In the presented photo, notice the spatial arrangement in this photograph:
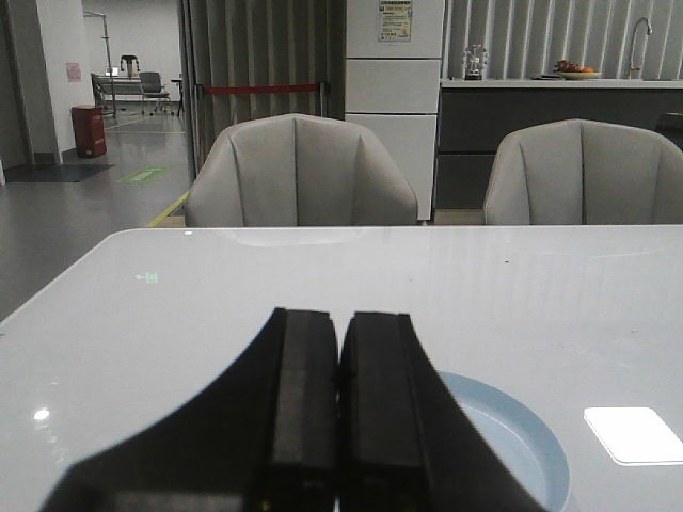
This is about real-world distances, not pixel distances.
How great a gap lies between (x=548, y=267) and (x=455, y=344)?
0.284 m

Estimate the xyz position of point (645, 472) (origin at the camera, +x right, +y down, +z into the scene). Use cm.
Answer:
(20.9, 16.6, 36.4)

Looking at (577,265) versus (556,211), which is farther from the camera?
(556,211)

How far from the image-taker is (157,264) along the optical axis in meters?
0.767

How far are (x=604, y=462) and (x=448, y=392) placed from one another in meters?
0.359

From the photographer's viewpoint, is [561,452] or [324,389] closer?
[324,389]

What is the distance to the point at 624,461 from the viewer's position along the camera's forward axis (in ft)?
1.229

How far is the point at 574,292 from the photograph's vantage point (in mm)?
662

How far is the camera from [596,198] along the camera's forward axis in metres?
1.107

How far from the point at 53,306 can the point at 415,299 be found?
43.5cm

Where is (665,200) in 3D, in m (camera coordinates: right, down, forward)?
(0.643, -0.064, 1.050)

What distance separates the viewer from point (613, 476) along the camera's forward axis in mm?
360

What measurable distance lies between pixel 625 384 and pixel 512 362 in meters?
0.096

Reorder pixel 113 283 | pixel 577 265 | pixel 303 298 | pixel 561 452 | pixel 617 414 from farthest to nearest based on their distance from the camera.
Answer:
pixel 577 265 > pixel 113 283 > pixel 303 298 > pixel 617 414 > pixel 561 452

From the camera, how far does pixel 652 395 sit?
0.449 m

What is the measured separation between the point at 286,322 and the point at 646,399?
17.57 inches

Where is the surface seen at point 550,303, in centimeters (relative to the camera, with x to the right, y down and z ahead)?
(24.9, 8.5, 63.1)

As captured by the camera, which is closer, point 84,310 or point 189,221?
point 84,310

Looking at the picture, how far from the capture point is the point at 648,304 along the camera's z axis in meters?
0.625

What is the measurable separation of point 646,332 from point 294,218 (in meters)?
0.775

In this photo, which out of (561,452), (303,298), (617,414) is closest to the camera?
(561,452)

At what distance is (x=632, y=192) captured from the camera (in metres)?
1.078

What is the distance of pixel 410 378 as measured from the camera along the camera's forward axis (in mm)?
90
